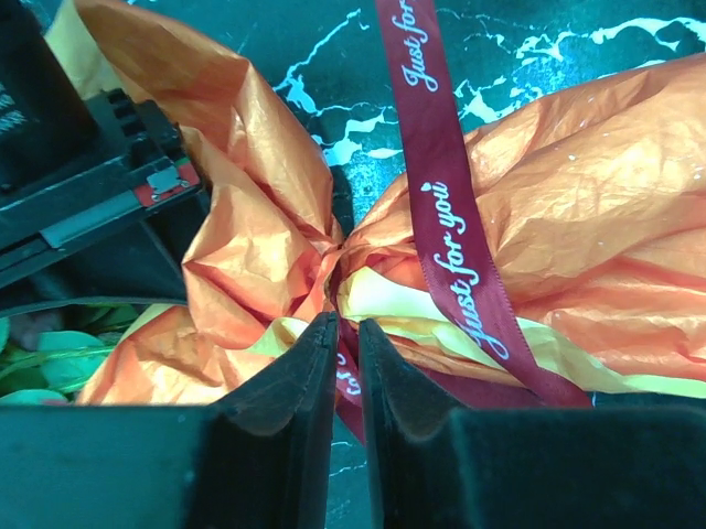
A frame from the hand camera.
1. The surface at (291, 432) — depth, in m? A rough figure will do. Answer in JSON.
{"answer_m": 0.06}
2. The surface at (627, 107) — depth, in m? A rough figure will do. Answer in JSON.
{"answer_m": 0.15}
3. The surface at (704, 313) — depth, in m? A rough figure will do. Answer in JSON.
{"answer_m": 0.16}
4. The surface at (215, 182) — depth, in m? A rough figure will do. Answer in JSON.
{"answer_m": 0.18}
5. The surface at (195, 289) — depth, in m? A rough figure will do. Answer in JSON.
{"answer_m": 0.17}
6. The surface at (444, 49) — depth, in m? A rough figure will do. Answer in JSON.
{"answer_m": 0.22}
